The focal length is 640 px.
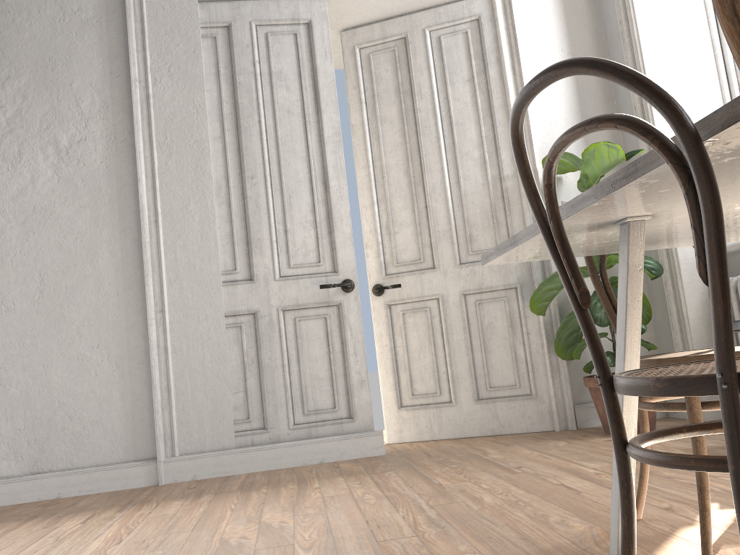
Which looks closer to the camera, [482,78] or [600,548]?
[600,548]

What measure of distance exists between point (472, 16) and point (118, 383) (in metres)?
3.14

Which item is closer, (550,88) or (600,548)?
(600,548)

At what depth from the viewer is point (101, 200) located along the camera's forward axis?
3658mm

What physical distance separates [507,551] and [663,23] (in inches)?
136

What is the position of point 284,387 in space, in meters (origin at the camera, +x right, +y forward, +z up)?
(-0.49, 3.66, -0.60)

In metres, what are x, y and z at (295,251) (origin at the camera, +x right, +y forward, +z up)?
(-0.44, 3.80, 0.19)

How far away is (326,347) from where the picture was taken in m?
3.74

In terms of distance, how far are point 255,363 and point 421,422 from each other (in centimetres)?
112

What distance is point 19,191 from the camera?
11.8 ft

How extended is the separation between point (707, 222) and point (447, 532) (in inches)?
53.7

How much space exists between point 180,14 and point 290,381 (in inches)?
90.6

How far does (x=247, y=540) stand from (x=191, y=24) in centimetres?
307

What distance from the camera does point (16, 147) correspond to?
11.9 feet

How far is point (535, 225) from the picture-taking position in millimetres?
1396

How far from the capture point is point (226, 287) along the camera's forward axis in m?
3.69

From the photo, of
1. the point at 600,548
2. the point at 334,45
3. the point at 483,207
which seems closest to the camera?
the point at 600,548

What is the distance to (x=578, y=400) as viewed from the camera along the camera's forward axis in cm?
384

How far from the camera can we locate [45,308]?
354 cm

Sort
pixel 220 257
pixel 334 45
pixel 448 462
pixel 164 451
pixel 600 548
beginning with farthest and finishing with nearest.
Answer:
pixel 334 45 > pixel 220 257 > pixel 164 451 > pixel 448 462 > pixel 600 548

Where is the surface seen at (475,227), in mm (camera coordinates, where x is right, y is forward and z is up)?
(667, 4068, 349)

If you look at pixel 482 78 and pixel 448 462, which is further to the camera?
pixel 482 78

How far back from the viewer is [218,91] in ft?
12.7
